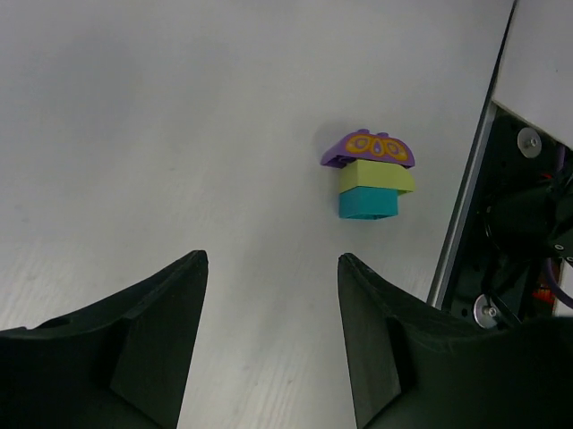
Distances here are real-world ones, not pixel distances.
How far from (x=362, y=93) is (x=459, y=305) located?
0.19 metres

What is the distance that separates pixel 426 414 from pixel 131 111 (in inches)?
9.58

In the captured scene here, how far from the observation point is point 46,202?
0.22 m

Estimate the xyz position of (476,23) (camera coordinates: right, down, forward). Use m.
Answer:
(0.188, -0.191, 0.336)

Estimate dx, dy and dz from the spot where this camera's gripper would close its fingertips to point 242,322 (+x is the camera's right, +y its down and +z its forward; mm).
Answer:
(-23, 54, 94)

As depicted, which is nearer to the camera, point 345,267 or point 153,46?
point 345,267

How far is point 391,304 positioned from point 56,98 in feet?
0.80

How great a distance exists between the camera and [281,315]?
0.25 m

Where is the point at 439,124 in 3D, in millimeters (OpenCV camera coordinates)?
(139, -85, 309)

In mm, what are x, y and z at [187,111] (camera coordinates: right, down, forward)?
(-68, -77, 248)

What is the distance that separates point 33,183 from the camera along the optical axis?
8.51 inches

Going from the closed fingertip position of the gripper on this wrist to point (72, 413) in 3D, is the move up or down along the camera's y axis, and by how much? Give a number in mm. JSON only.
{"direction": "down", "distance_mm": 18}

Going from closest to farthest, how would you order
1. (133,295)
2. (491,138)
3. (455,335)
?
(455,335)
(133,295)
(491,138)

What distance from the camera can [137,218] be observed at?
23.1 cm

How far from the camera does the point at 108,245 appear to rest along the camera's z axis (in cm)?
22.4

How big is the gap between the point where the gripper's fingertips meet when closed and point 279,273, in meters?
0.11

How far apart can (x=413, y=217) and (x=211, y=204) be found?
16.5 centimetres

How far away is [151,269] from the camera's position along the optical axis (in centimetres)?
23.0

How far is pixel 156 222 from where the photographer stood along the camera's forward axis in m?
0.23

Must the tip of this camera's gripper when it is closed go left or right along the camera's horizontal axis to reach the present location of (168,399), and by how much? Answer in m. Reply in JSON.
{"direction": "left", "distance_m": 0.029}

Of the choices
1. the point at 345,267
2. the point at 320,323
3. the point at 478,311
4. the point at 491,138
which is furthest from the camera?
the point at 491,138

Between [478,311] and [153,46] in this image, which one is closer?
[153,46]

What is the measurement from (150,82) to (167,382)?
0.688ft

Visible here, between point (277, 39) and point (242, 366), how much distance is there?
247 millimetres

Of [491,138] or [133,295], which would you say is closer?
[133,295]

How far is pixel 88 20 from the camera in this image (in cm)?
23.5

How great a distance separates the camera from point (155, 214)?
235mm
